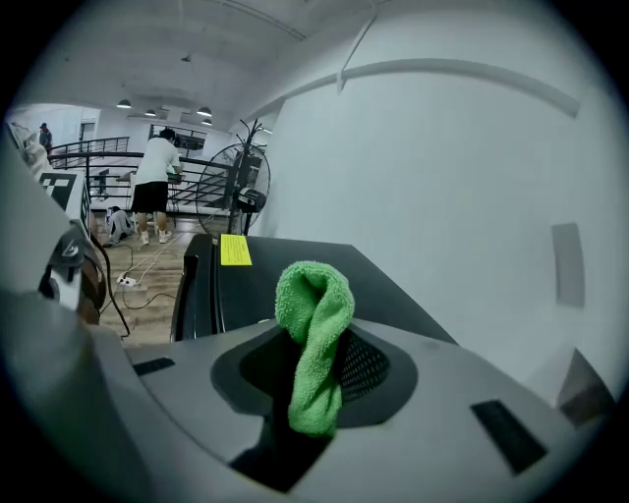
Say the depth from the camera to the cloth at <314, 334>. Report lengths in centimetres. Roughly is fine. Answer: Its depth is about 9 cm.
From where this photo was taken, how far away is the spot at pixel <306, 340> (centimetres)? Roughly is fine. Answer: It's about 9 cm away.
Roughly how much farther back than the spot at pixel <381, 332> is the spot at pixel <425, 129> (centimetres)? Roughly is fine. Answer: 36 cm behind.
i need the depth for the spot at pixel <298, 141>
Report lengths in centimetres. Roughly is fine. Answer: Roughly 108 cm from the viewpoint.
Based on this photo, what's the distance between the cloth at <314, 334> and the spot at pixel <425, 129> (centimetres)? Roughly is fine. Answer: I'd say 78 cm.
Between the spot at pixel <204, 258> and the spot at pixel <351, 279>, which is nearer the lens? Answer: It's the spot at pixel <204, 258>.
